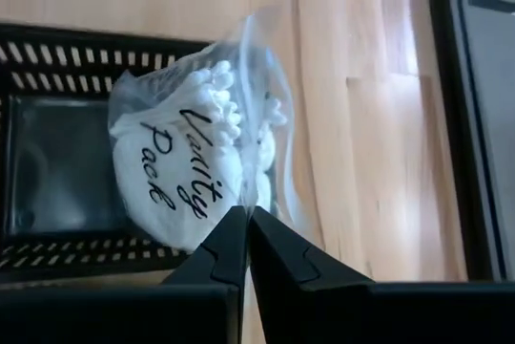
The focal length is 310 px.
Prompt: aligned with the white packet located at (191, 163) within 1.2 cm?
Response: Nope

